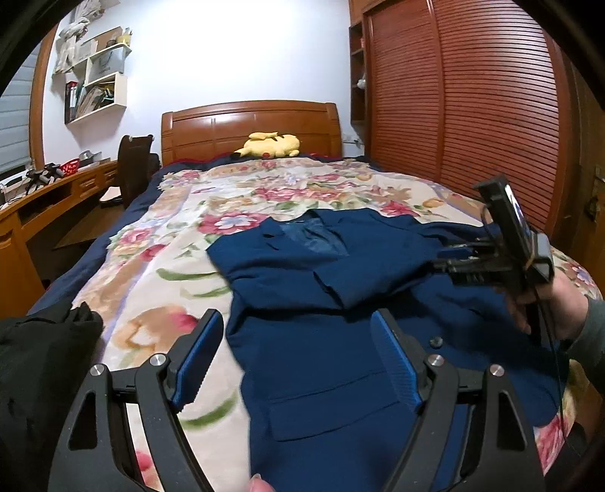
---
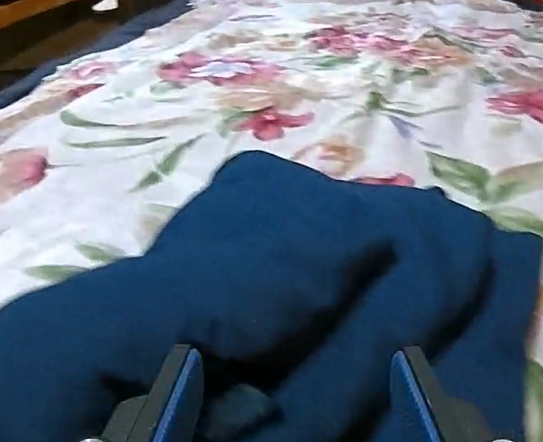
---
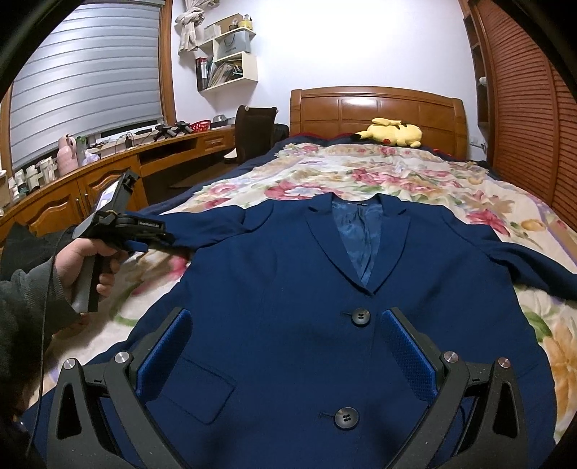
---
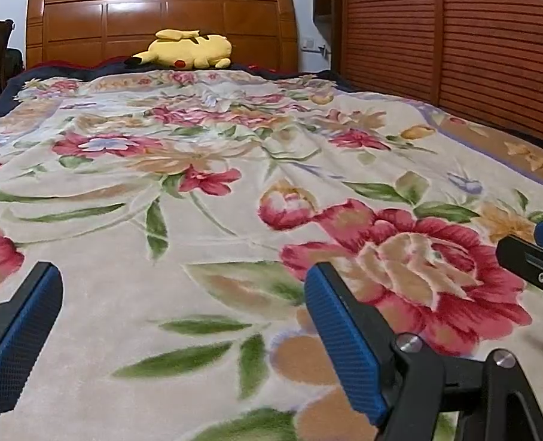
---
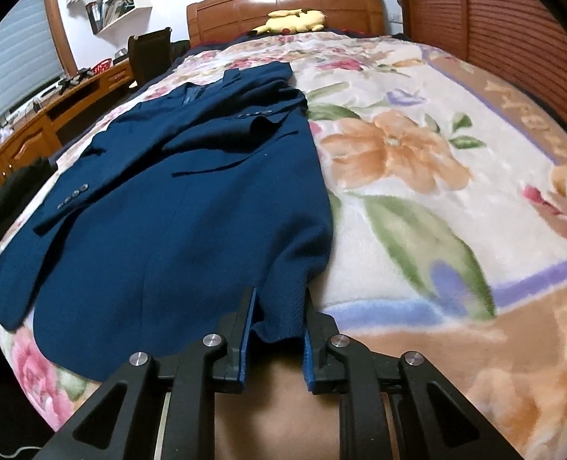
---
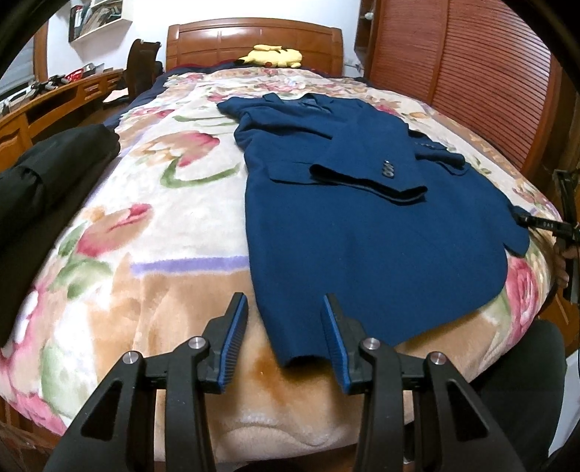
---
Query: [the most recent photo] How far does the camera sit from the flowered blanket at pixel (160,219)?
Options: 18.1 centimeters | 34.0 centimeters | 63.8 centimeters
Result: 18.1 centimeters
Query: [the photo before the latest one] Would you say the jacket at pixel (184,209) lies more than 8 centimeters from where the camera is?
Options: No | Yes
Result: Yes
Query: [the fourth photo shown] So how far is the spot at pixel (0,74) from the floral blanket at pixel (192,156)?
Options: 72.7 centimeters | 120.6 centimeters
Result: 120.6 centimeters
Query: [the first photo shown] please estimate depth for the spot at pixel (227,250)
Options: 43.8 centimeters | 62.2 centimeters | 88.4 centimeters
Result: 43.8 centimeters
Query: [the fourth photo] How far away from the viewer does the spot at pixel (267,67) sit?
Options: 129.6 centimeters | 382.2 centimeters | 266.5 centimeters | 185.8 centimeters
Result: 185.8 centimeters
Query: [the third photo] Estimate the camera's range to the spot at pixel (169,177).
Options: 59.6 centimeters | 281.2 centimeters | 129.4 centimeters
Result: 129.4 centimeters
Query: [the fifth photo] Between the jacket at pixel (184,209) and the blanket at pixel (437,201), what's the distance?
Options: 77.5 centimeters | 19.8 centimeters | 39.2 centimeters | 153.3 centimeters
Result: 19.8 centimeters
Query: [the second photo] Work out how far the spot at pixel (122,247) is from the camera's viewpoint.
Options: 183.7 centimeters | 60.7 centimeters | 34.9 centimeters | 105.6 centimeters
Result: 34.9 centimeters
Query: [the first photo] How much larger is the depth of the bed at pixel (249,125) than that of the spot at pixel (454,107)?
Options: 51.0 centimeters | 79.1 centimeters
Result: 79.1 centimeters
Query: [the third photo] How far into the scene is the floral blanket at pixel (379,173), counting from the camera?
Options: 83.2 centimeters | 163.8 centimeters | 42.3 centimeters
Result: 83.2 centimeters
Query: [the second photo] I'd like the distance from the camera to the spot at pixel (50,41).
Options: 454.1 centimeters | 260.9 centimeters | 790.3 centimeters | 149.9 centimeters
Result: 149.9 centimeters
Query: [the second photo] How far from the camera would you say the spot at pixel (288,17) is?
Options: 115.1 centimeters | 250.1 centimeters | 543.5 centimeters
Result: 115.1 centimeters
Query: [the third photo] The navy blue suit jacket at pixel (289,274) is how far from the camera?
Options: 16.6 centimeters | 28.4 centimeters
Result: 28.4 centimeters
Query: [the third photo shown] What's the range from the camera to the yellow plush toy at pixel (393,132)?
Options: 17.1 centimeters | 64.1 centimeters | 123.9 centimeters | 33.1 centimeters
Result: 123.9 centimeters
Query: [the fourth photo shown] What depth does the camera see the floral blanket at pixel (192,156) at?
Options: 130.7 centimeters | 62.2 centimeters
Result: 62.2 centimeters
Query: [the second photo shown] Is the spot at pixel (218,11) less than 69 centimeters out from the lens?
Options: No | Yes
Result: No
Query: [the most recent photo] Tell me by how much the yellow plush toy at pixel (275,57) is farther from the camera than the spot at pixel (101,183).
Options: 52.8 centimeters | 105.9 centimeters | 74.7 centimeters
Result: 105.9 centimeters
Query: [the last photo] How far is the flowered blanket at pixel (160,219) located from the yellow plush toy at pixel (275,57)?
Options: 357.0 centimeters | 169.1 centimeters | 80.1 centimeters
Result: 169.1 centimeters
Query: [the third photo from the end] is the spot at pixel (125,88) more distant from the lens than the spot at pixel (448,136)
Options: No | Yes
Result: Yes
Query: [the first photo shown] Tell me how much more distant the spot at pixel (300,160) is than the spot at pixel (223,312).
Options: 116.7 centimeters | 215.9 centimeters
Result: 116.7 centimeters
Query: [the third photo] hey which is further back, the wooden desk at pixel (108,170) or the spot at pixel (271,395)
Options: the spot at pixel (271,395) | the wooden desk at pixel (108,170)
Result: the wooden desk at pixel (108,170)
